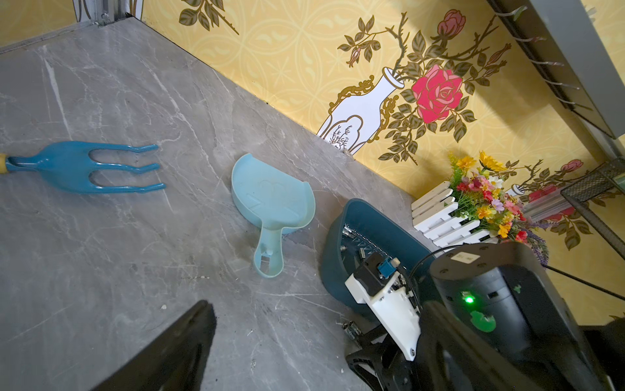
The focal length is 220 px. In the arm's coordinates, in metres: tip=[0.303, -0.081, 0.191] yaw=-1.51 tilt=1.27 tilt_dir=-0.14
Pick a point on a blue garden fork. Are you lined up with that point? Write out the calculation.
Blue garden fork: at (63, 163)
Where the gripper would land if lowered vertically: (210, 364)
Offset right in the picture ≈ -0.196 m
Offset up in the picture ≈ 0.144 m
Picture right, in the arm's axes = (cos(yaw), sin(yaw)) = (cos(-1.51), sin(-1.51)) = (0.061, -0.998)
Picture up, in the arm's axes = (-sin(yaw), cos(yaw)) = (0.998, 0.061)
Move = offset right * picture right + offset up * picture up = -0.196 * (0.061, -0.998) + 0.144 * (0.998, 0.061) = (0.132, 0.204) m
Goal = tip + move = (0.303, -0.081) + (0.132, 0.204) = (0.435, 0.123) m
Length of the move = sqrt(0.132^2 + 0.204^2) = 0.243 m
Lined up (within 0.02 m)? 0.243 >= 0.02, so no
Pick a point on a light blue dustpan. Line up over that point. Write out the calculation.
Light blue dustpan: at (274, 200)
Where the gripper would land if lowered vertically: (210, 364)
Offset right in the picture ≈ 0.039 m
Offset up in the picture ≈ 0.211 m
Picture right, in the arm's axes = (cos(yaw), sin(yaw)) = (cos(-1.51), sin(-1.51)) = (0.061, -0.998)
Picture up, in the arm's axes = (-sin(yaw), cos(yaw)) = (0.998, 0.061)
Move = offset right * picture right + offset up * picture up = 0.039 * (0.061, -0.998) + 0.211 * (0.998, 0.061) = (0.213, -0.026) m
Goal = tip + move = (0.303, -0.081) + (0.213, -0.026) = (0.516, -0.107) m
Length of the move = sqrt(0.213^2 + (-0.026)^2) = 0.215 m
Lined up already (within 0.02 m)? 0.215 >= 0.02, so no
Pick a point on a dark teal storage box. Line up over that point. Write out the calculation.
Dark teal storage box: at (361, 216)
Where the gripper would land if lowered vertically: (210, 364)
Offset right in the picture ≈ 0.195 m
Offset up in the picture ≈ 0.215 m
Picture right, in the arm's axes = (cos(yaw), sin(yaw)) = (cos(-1.51), sin(-1.51)) = (0.061, -0.998)
Picture up, in the arm's axes = (-sin(yaw), cos(yaw)) = (0.998, 0.061)
Move = offset right * picture right + offset up * picture up = 0.195 * (0.061, -0.998) + 0.215 * (0.998, 0.061) = (0.226, -0.181) m
Goal = tip + move = (0.303, -0.081) + (0.226, -0.181) = (0.529, -0.262) m
Length of the move = sqrt(0.226^2 + (-0.181)^2) = 0.290 m
Lined up already (within 0.02 m)? 0.290 >= 0.02, so no
